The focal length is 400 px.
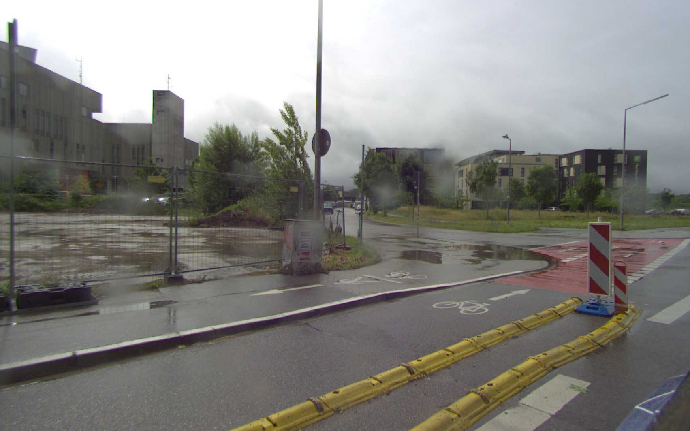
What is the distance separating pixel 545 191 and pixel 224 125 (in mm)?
39779

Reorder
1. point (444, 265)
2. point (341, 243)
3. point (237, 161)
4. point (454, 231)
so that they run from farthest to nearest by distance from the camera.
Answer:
point (237, 161) > point (454, 231) > point (341, 243) > point (444, 265)

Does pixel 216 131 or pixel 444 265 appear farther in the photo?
pixel 216 131

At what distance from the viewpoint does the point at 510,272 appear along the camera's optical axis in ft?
31.7

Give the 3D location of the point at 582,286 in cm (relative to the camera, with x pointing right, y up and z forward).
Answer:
(458, -133, 803)

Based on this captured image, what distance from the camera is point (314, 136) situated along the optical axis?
8.95 metres

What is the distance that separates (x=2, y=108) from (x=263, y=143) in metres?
65.0

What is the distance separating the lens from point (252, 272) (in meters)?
8.28

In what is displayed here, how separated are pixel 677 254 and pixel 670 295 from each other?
8.61 m

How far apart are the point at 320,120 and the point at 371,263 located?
3.67 m

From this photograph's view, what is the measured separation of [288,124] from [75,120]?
76708mm

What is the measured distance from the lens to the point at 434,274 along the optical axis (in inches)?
353

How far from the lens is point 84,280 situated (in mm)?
6216

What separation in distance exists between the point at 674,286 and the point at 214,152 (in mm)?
34025

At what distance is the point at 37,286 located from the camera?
5236 millimetres

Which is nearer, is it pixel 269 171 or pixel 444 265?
pixel 444 265

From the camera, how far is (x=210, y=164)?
1458 inches

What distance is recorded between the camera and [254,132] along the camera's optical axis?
38936mm

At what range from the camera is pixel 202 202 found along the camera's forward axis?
36.7 meters

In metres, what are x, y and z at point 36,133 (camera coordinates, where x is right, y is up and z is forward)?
(-53.46, 13.65, 67.01)

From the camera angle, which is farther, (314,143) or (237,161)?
(237,161)

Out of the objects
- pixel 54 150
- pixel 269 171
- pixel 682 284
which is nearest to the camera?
pixel 682 284

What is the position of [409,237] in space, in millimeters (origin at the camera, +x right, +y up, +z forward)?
(3027, -991, 19236)
